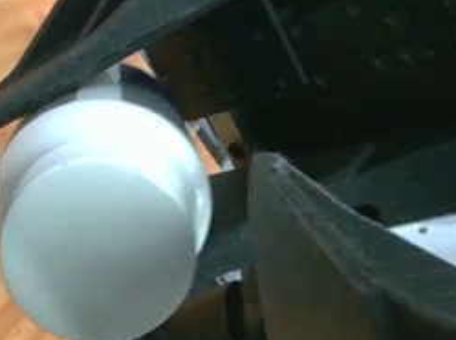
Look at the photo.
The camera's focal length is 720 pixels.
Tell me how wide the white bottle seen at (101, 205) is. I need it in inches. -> I'd say 1.9in.
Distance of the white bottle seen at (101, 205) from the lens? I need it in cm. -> Roughly 13.3cm.
